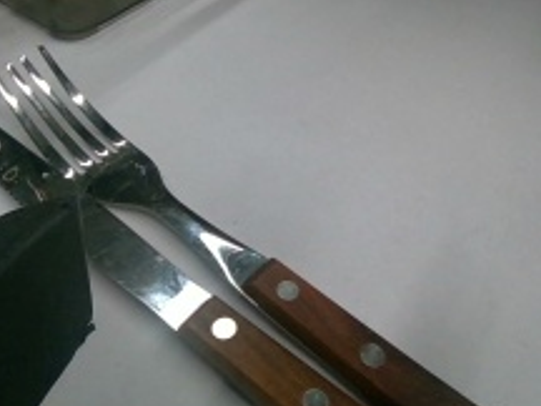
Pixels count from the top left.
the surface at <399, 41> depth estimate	0.24 m
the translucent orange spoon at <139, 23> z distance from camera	can't see any translucent orange spoon
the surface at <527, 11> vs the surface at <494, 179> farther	the surface at <527, 11>
